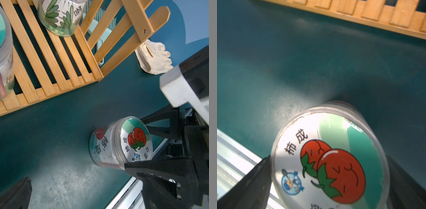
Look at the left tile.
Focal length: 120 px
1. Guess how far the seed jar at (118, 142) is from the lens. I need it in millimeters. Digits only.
171
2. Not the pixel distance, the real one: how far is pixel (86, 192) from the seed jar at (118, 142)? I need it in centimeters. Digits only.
11.7
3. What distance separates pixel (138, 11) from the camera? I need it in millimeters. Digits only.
196
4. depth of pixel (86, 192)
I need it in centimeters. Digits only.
20.3
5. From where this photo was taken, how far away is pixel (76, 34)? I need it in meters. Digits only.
0.274
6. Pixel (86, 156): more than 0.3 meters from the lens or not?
no
